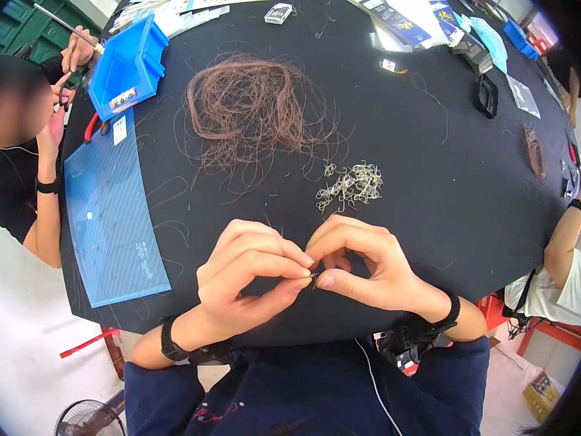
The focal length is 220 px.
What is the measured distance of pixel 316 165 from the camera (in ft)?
0.880

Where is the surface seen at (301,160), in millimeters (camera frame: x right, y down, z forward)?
(15, -71, 268)

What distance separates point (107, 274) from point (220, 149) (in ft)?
0.928

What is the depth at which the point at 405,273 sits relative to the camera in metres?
0.165

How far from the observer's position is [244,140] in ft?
0.881

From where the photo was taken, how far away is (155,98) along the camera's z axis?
27.5 cm

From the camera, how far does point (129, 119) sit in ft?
0.905

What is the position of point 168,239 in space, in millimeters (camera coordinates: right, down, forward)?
(-167, 29, 270)

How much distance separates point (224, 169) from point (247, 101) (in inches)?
3.99

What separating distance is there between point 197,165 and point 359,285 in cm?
24.1

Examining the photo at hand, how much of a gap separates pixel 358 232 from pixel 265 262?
0.073 meters

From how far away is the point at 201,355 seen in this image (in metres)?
0.229

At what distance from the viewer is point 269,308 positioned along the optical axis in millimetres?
156

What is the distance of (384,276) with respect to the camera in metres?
0.163

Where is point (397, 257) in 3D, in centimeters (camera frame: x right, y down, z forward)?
(8.4, 3.1, 15.9)

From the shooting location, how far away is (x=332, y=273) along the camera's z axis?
159 mm

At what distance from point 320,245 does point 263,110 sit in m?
0.201
